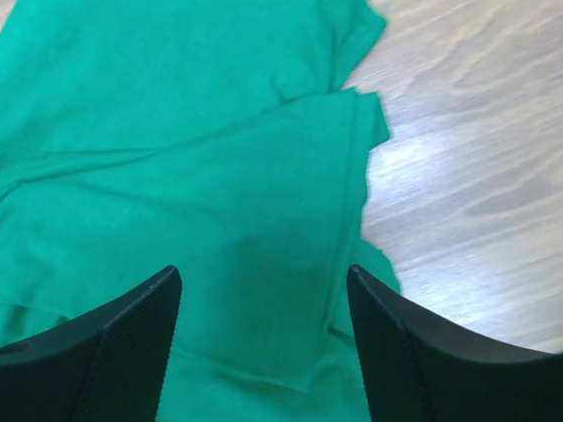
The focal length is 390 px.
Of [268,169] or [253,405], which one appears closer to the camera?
[253,405]

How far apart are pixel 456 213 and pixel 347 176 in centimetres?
6.3

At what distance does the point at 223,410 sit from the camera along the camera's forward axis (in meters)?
0.170

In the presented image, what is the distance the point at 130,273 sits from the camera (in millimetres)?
203

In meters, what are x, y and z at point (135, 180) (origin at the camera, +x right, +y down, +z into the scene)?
(-0.078, -0.016, 0.209)

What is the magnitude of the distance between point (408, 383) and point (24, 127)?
0.226 metres

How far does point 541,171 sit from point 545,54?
5.9 centimetres

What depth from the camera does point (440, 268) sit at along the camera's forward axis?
205mm

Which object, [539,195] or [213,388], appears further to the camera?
[539,195]

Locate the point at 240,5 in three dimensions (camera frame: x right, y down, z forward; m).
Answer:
(-0.021, -0.106, 0.204)

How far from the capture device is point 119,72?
0.679 feet

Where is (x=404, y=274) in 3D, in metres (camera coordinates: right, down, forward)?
(0.065, 0.034, 0.206)

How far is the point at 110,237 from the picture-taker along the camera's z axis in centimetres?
20.8

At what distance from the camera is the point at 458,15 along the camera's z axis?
201 millimetres

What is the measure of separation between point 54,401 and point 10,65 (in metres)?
0.211

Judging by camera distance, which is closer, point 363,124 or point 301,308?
point 301,308

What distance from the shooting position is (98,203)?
0.210 metres

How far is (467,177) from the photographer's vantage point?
0.203 m

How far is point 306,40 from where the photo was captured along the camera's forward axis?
7.98 inches

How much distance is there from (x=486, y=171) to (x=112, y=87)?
7.89 inches

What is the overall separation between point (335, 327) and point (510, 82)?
152 mm
